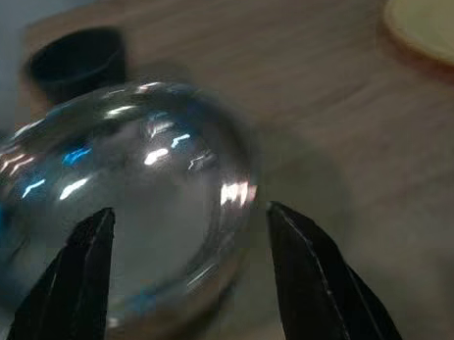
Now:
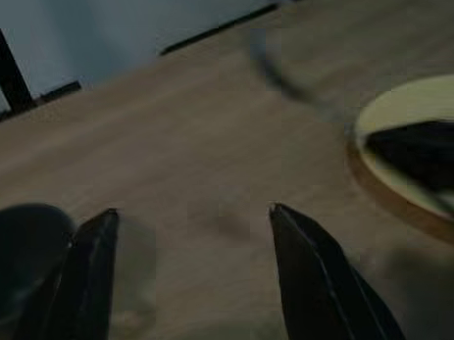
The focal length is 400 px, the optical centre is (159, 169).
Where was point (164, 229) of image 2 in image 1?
[209, 64]
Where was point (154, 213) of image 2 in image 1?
[205, 55]
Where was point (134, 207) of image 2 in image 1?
[191, 51]
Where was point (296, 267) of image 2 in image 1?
on the gripper
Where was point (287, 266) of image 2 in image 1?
on the gripper
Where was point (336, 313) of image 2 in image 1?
on the gripper
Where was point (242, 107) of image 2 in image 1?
out of view
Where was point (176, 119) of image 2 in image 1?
out of view
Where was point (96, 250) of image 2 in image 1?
on the gripper
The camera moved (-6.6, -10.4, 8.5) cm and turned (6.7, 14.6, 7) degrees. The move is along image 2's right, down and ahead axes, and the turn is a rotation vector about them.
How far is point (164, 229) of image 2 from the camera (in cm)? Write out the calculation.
Same point in image 1: (209, 64)
Lens distortion: small
Without the rotation = (209, 64) rotated by (-6.7, -14.6, -7) degrees = (97, 114)
Disparity in y = 114 - 229 = -115 px
Pixels from centre = 114 - 169 = -55 px
Depth = (focal length * move down - pixels from centre * move ahead) / disparity = (400 * (-10.4) - (-55) * 8.5) / (-115) = (-4160 - (-467.5)) / (-115) = -3692.5 / (-115) = 32.1 cm
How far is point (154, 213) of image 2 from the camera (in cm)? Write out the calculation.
Same point in image 1: (205, 55)
Lens distortion: small
Without the rotation = (205, 55) rotated by (-6.7, -14.6, -7) degrees = (92, 105)
Disparity in y = 105 - 213 = -108 px
Pixels from centre = 105 - 169 = -64 px
Depth = (focal length * move down - pixels from centre * move ahead) / disparity = (400 * (-10.4) - (-64) * 8.5) / (-108) = (-4160 - (-544)) / (-108) = -3616 / (-108) = 33.5 cm
